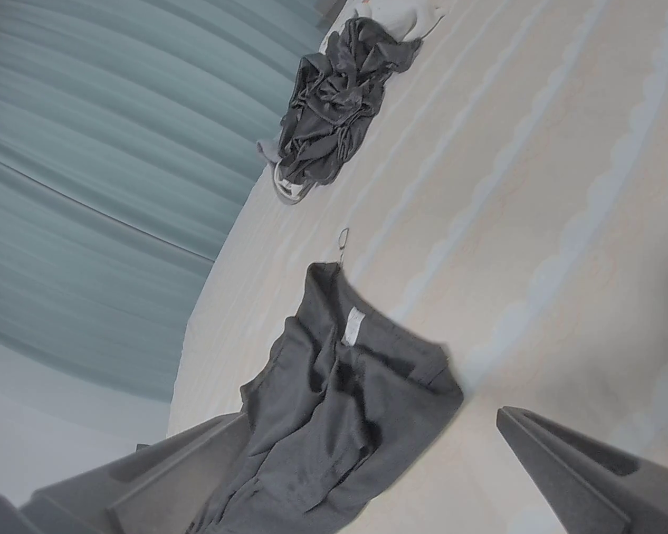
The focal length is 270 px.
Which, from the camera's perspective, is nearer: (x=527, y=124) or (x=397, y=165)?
(x=527, y=124)

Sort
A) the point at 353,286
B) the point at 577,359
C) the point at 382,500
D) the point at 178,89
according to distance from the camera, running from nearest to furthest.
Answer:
the point at 577,359 → the point at 382,500 → the point at 353,286 → the point at 178,89

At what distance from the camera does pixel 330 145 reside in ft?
1.327

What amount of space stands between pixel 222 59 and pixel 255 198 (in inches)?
35.01

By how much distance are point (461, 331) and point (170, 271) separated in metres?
1.968

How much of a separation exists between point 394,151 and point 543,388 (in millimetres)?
274

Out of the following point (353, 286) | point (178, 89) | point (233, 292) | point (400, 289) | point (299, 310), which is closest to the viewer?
point (400, 289)

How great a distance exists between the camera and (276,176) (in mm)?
517

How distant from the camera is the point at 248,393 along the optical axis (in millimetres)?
302

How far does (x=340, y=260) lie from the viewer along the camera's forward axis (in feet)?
0.967

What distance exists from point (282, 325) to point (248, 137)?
1445 mm

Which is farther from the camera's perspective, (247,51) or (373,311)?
(247,51)

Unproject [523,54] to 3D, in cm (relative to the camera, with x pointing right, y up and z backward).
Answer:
(16.4, 19.7, -17.5)

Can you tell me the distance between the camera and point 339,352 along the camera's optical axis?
21.9cm

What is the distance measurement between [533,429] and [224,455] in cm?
9.7

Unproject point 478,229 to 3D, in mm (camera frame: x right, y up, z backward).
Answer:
(93, 25, -162)

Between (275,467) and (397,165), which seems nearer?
(275,467)

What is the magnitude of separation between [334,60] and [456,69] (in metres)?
0.243

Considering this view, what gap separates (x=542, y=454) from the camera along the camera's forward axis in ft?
0.170

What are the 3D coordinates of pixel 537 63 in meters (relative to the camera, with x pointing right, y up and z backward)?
(0.163, 0.173, -0.158)

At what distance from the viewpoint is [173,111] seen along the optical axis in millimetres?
1282

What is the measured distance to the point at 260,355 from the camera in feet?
1.240

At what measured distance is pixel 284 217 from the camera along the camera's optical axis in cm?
55.4
